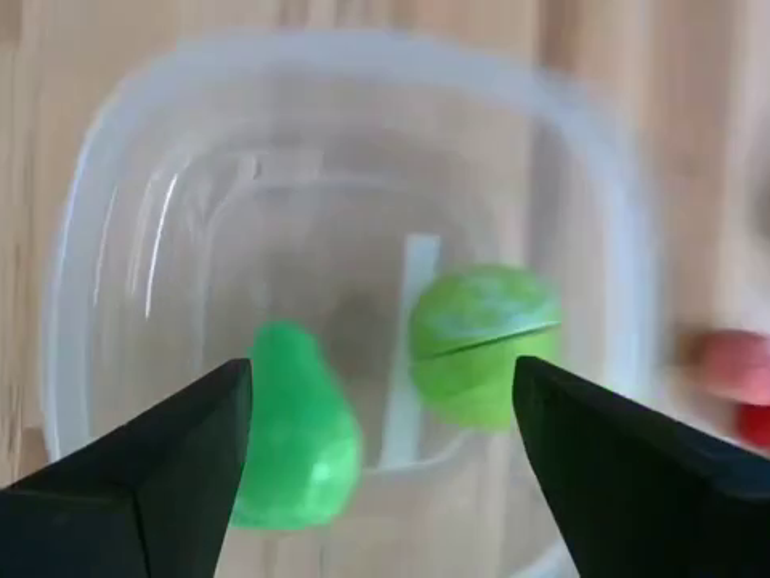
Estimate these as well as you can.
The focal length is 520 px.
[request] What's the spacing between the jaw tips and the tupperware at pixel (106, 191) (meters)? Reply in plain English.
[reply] The tupperware at pixel (106, 191) is located 0.125 meters from the end effector's fingertips.
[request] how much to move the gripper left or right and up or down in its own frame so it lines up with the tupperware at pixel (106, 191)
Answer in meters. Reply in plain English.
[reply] The alignment correction needed for the tupperware at pixel (106, 191) in the gripper frame is 0.090 meters to the left and 0.025 meters up.
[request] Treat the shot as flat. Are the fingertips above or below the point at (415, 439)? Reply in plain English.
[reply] In the shot, the fingertips are above the point at (415, 439).
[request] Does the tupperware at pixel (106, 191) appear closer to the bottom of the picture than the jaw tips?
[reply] No.
